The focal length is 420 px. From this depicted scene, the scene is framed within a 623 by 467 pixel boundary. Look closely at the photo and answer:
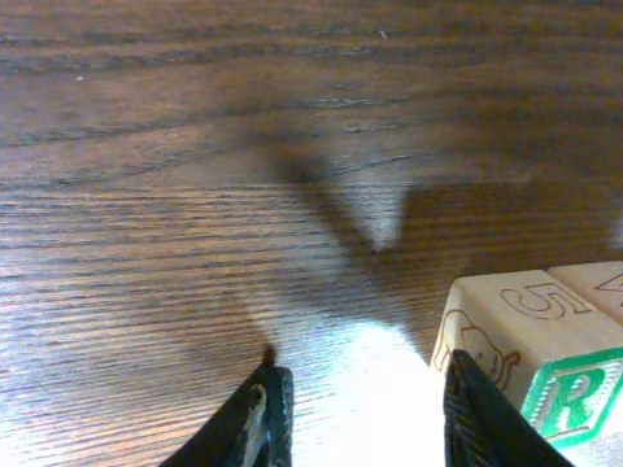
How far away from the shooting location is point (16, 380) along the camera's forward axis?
0.271ft

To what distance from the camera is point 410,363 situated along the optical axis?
0.110m

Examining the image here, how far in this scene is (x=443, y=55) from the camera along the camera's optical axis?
0.251ft

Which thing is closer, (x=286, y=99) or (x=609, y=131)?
(x=286, y=99)

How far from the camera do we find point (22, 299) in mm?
76

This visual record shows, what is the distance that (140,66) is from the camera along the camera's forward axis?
6.6 cm

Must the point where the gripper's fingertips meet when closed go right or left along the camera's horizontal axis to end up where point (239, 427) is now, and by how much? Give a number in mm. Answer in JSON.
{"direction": "left", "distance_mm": 20}

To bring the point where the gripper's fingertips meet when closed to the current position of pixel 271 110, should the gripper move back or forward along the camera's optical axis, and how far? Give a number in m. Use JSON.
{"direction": "back", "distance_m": 0.022}

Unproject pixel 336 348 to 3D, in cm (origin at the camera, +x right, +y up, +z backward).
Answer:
(0.6, -2.7, -10.1)

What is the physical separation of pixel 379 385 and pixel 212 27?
0.299 feet

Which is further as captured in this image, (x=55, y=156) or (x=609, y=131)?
(x=609, y=131)

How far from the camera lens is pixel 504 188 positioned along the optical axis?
0.307ft

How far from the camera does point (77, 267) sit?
7.6 cm

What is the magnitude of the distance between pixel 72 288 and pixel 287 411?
0.055 m

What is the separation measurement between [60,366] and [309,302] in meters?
0.049

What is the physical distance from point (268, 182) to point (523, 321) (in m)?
0.063

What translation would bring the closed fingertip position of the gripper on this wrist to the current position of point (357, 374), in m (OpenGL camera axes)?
(0.004, -0.002, -0.012)

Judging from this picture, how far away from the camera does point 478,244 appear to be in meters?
0.099

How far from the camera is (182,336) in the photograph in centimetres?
8.8

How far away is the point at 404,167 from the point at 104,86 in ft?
0.177

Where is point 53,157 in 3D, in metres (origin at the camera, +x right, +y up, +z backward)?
(-0.039, 0.012, -0.068)

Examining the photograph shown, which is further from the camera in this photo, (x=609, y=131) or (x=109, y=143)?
(x=609, y=131)

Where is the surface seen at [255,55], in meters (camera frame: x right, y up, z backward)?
(-0.009, 0.029, -0.069)

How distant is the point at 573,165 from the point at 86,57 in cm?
10.1

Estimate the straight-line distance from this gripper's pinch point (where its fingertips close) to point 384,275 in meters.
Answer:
0.026
